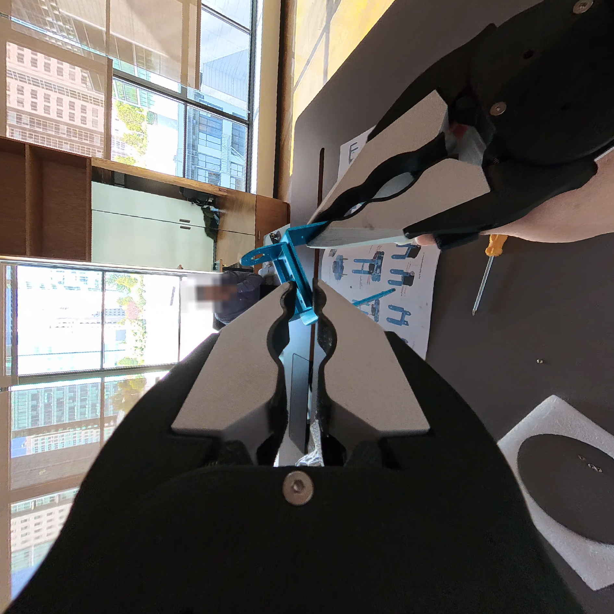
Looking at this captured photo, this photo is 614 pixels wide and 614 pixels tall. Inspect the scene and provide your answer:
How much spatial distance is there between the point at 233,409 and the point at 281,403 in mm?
13

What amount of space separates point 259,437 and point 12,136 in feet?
12.93

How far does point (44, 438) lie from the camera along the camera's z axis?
2.74 meters

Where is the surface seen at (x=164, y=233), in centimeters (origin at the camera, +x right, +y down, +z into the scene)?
(-183.1, -93.9, 333.5)

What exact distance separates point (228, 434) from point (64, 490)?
4.33 meters

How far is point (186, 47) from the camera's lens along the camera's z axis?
10.201 feet

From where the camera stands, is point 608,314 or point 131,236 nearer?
point 608,314

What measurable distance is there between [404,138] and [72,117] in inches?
154.80

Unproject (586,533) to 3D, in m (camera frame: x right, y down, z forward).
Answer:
(0.259, 0.209, 0.244)

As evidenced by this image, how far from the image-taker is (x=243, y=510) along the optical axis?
4.7 centimetres

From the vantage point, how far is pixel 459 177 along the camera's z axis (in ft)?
0.41

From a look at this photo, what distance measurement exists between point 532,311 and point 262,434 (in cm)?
33.1

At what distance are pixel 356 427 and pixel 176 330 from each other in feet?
12.25

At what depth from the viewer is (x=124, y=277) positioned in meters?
3.04

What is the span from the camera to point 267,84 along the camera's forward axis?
11.273 feet

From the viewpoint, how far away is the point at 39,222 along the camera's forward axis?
7.842 feet

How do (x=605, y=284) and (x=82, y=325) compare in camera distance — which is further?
(x=82, y=325)

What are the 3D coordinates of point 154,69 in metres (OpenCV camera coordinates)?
(-1.753, -2.718, 2.963)

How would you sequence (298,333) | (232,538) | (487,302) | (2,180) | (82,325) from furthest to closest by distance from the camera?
(82,325) > (2,180) > (298,333) > (487,302) > (232,538)

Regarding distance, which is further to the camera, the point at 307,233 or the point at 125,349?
the point at 125,349

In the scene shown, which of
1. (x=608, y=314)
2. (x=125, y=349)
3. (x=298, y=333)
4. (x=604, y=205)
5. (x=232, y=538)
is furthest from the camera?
(x=125, y=349)

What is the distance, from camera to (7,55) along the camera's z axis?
2360 millimetres

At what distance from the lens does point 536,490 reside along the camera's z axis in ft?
0.91
